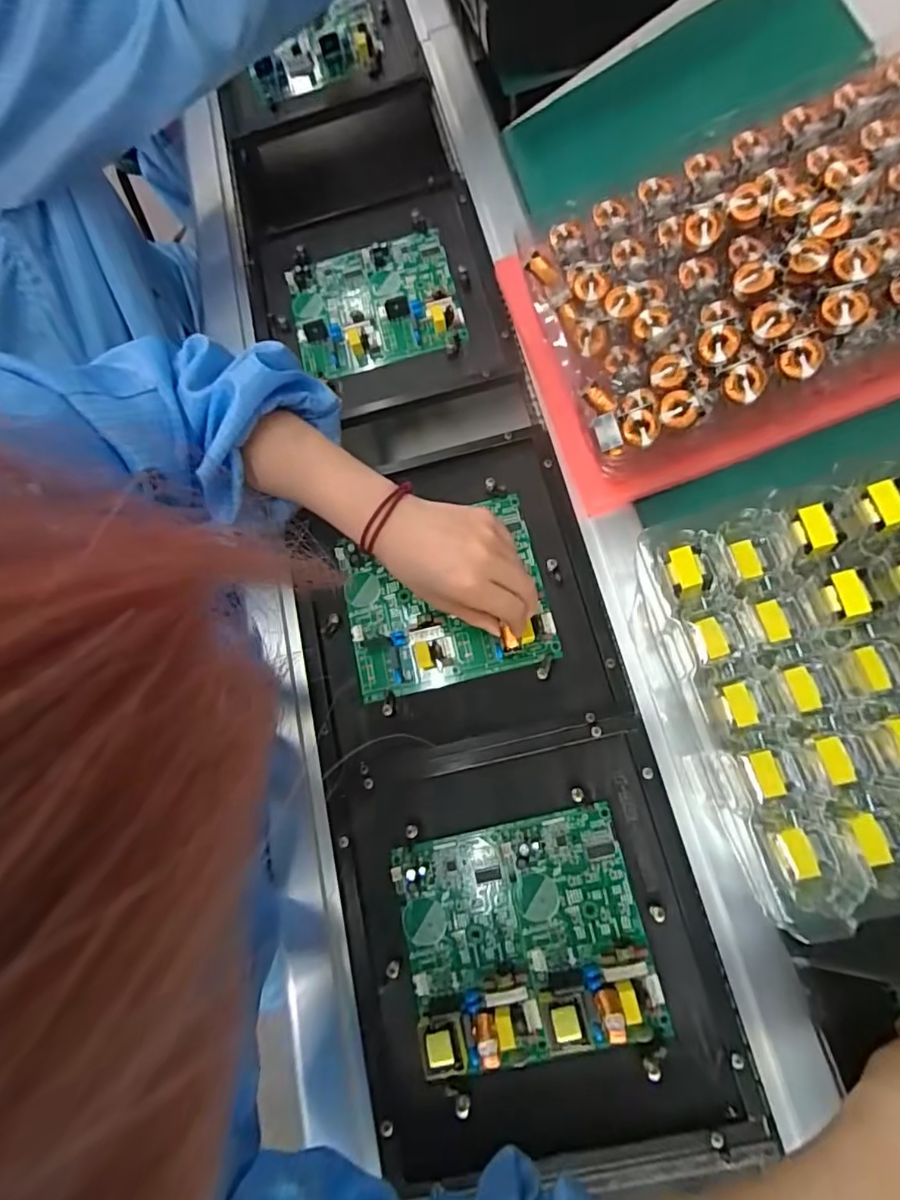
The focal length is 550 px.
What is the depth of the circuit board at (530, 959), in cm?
37.2
